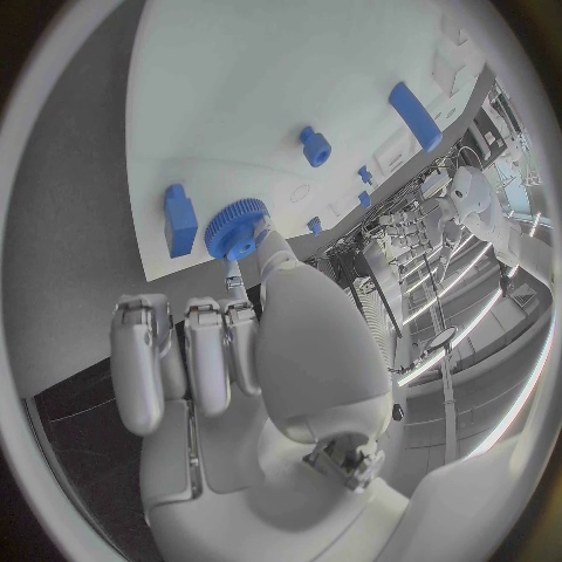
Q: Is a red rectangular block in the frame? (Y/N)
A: N
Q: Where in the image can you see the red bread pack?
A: I can't tell, because I don't see any red bread pack.
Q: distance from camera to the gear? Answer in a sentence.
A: The depth is 12.0 centimetres.
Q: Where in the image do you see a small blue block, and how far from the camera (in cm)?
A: x=178, y=218, 6.4 centimetres
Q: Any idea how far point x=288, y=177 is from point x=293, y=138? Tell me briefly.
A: Best guess: 5.0 centimetres.
